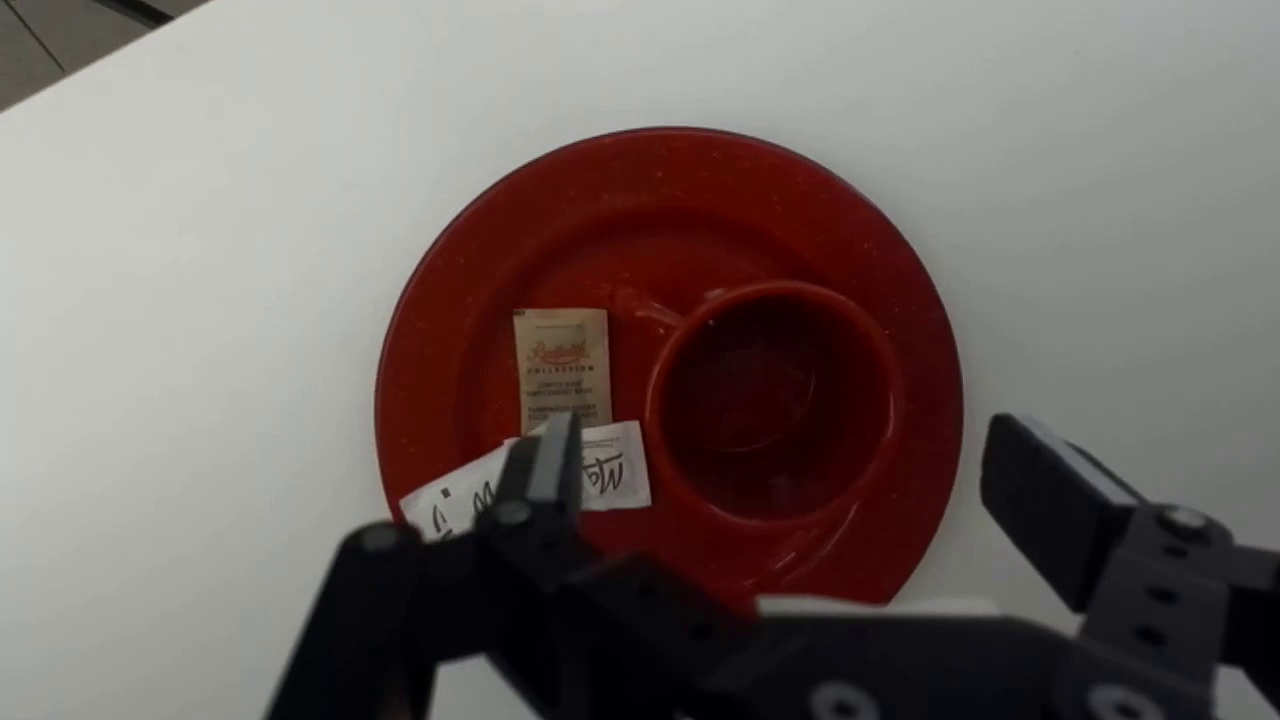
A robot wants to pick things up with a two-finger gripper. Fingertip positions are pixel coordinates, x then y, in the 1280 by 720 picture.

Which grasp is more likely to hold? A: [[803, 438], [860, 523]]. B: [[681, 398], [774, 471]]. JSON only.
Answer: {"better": "A", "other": "too_narrow"}

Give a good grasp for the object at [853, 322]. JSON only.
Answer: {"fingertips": [[827, 373], [905, 339]]}

